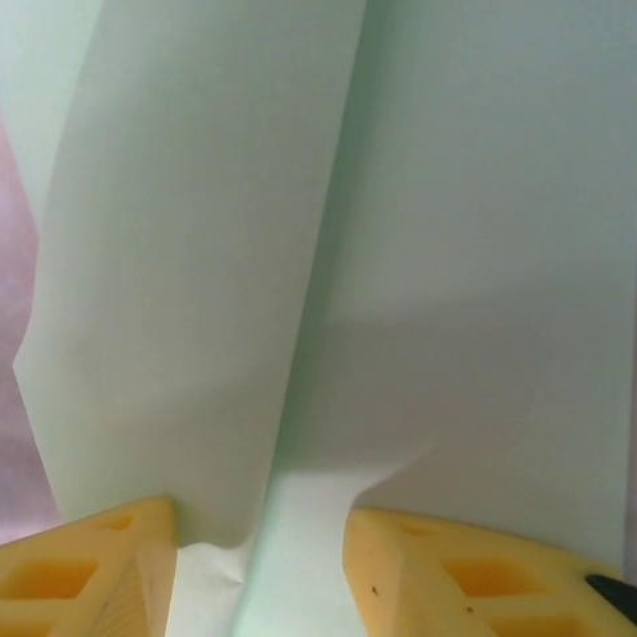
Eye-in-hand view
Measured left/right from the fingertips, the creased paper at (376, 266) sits 1.4 centimeters to the right.
